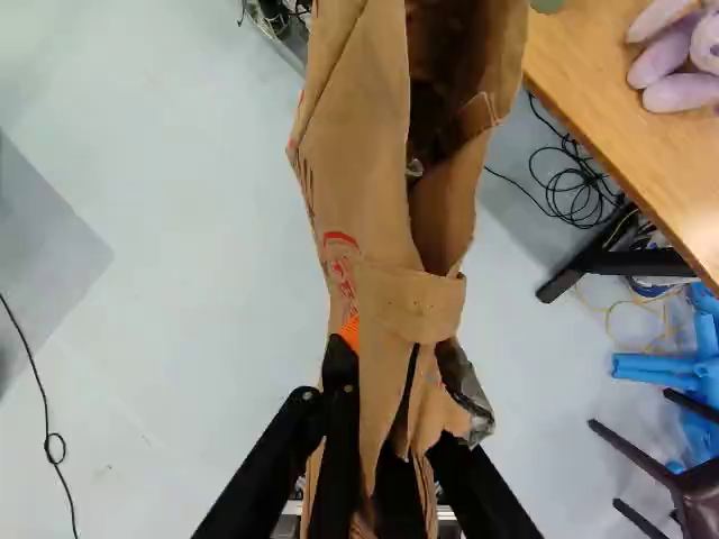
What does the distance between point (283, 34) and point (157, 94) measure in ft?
2.05

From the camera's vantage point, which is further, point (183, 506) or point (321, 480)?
point (183, 506)

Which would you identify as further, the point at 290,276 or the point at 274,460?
the point at 290,276

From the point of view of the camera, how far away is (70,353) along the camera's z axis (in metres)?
1.18

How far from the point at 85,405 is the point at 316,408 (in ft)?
5.79

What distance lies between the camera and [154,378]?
3.883ft

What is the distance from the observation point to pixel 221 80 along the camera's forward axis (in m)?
1.13

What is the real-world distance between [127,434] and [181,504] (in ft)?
1.36

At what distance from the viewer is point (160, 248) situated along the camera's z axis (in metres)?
1.17

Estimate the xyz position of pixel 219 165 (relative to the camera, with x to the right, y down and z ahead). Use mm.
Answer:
(-657, -490, 1150)

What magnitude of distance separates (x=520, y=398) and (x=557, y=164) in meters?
1.02

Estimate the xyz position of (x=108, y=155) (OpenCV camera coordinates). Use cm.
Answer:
(-117.2, -54.8, 115.2)

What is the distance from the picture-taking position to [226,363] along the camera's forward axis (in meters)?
1.18

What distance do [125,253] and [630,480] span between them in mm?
2538

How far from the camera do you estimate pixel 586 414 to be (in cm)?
116.8

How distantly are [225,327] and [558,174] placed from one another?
1.59 meters

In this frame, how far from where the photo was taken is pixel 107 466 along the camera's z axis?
119.1 centimetres

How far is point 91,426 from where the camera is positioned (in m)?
1.19

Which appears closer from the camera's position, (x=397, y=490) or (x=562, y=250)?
(x=397, y=490)

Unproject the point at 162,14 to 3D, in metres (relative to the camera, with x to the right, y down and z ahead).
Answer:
(-0.925, -1.171, 1.118)

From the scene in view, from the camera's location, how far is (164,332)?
1.18 metres
